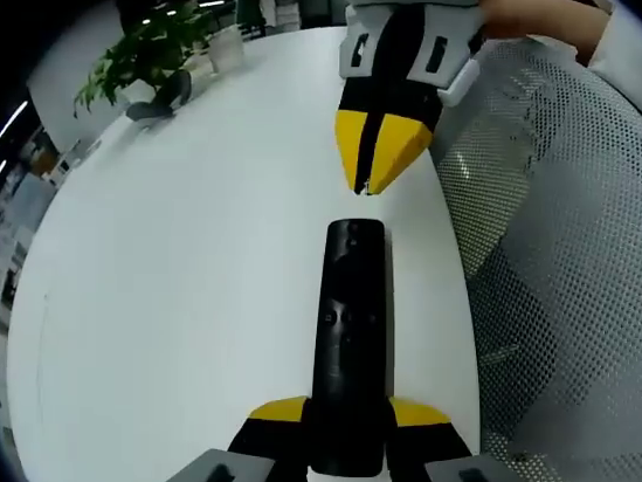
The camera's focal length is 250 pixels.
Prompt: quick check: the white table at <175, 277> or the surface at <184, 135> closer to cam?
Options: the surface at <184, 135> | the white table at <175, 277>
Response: the white table at <175, 277>

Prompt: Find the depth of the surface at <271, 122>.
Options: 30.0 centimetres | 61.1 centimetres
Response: 30.0 centimetres

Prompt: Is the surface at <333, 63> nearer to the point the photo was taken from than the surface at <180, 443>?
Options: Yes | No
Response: No

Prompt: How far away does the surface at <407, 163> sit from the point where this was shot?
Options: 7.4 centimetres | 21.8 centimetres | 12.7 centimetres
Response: 12.7 centimetres

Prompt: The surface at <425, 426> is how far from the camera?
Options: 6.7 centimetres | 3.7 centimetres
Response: 6.7 centimetres

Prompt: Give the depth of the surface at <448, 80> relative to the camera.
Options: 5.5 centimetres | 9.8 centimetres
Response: 9.8 centimetres

